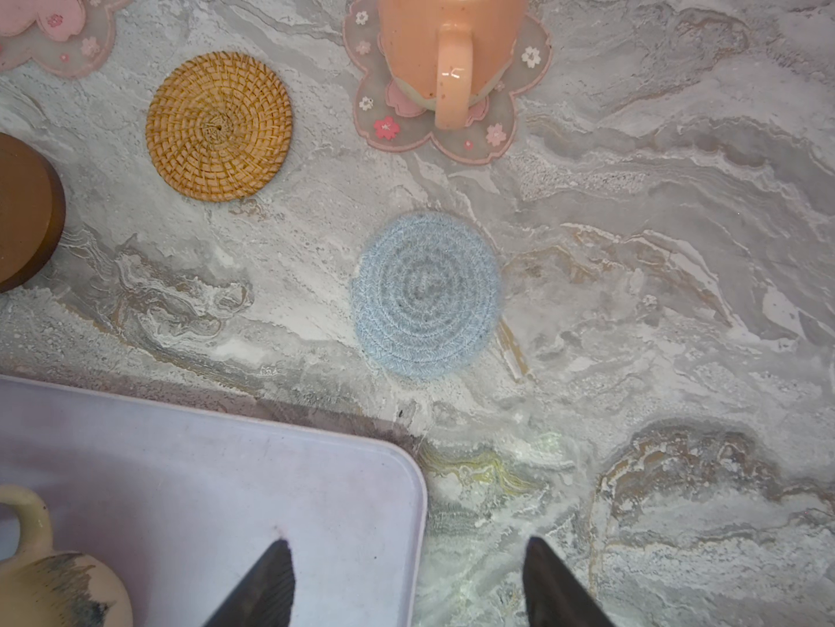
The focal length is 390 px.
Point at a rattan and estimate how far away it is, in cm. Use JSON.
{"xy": [218, 126], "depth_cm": 28.5}
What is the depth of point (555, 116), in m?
0.29
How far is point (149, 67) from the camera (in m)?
0.30
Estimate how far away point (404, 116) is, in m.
0.29
